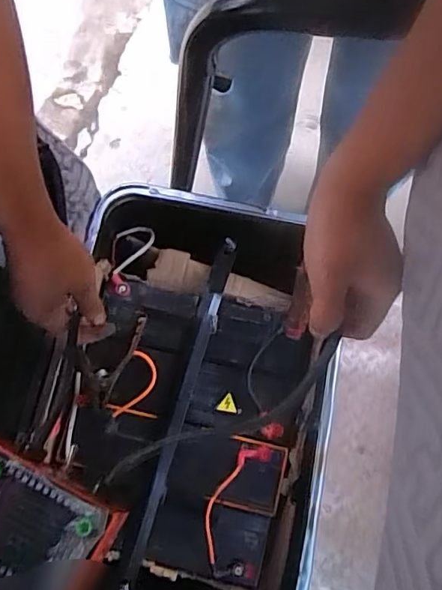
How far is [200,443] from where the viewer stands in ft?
1.992

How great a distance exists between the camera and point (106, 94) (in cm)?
130.1

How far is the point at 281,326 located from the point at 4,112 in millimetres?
401

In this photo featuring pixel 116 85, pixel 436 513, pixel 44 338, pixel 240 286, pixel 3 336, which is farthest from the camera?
pixel 116 85

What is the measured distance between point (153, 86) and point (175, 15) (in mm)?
735

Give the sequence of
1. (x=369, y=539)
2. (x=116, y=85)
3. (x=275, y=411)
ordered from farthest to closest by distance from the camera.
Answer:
(x=116, y=85) > (x=369, y=539) > (x=275, y=411)

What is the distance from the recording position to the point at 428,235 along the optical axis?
12.28 inches

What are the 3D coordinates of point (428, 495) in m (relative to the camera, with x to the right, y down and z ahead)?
(0.108, 0.105, 0.274)

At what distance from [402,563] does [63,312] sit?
311mm

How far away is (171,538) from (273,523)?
0.374ft

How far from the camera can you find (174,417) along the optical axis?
61.3cm

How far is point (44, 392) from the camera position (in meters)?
0.565

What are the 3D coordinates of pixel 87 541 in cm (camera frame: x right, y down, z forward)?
(-8.5, 15.7, 34.0)

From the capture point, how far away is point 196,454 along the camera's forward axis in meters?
0.606

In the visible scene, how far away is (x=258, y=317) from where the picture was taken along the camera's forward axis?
651mm

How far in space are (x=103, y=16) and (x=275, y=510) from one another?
4.219ft

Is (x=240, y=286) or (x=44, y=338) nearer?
(x=44, y=338)

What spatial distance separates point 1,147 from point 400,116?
0.266m

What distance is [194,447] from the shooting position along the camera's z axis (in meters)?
0.606

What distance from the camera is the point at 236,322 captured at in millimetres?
649

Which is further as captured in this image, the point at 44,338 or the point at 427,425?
the point at 44,338

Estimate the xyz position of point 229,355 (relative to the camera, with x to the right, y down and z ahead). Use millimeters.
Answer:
(11, 74, 638)

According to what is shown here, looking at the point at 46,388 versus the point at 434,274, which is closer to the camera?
the point at 434,274
